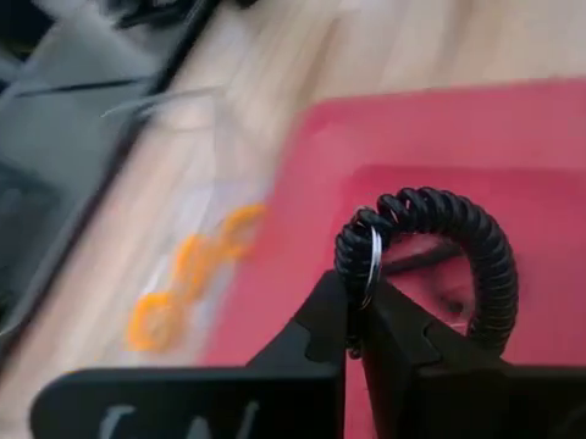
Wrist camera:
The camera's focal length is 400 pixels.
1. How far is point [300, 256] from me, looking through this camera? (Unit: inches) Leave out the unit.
12.0
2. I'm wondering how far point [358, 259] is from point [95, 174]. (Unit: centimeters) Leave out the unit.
52.9
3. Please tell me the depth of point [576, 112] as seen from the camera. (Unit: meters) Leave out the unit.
0.196
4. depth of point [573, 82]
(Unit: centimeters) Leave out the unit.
18.8
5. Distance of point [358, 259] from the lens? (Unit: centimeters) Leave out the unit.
9.5
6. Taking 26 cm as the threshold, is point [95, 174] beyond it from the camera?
yes
